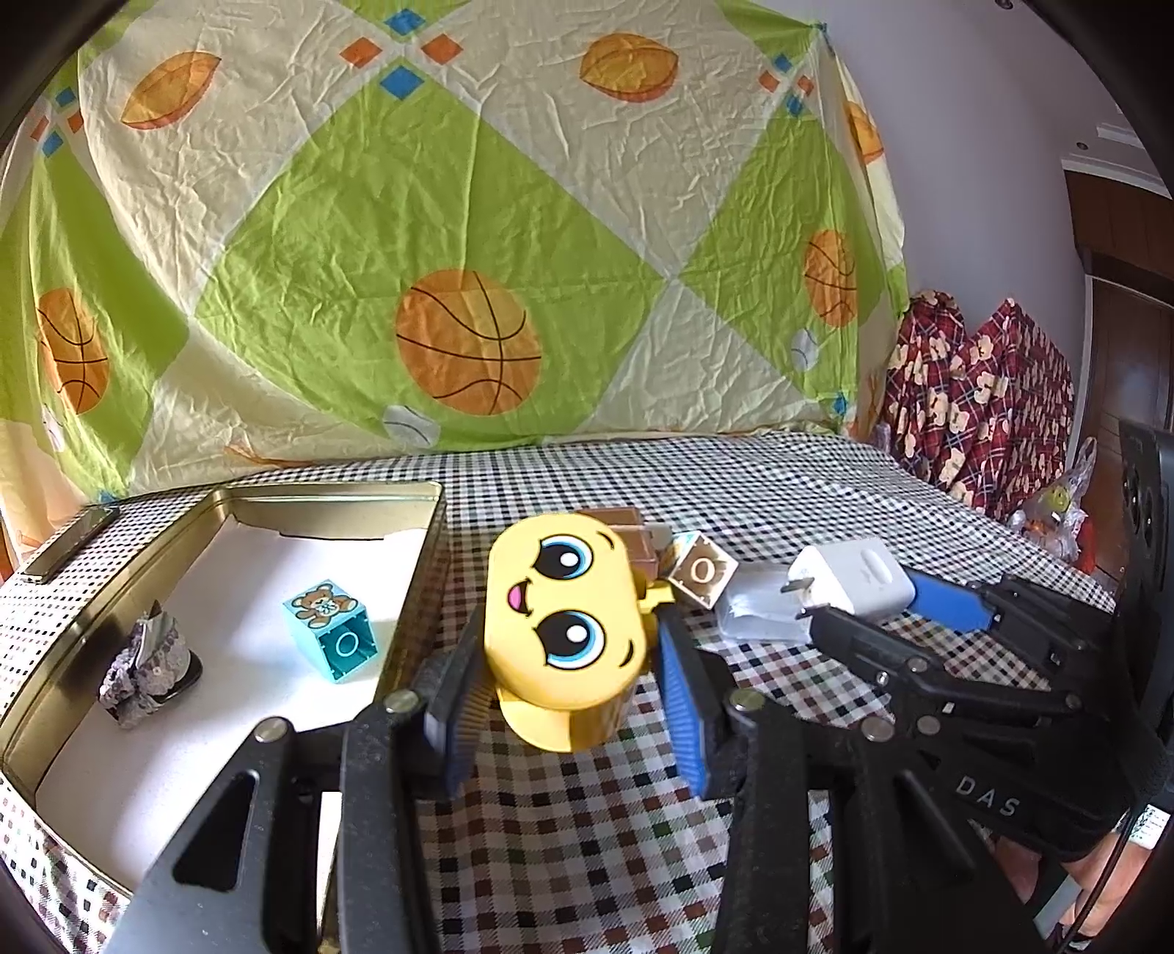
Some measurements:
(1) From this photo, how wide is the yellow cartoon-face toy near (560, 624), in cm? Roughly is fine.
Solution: 4
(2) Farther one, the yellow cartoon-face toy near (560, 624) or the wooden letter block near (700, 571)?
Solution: wooden letter block
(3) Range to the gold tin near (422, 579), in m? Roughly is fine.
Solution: 0.20
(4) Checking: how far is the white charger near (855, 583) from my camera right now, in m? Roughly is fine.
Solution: 0.14
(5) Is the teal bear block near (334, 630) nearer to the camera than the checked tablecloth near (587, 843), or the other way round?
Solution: checked tablecloth
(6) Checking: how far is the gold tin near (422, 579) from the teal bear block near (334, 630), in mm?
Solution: 50
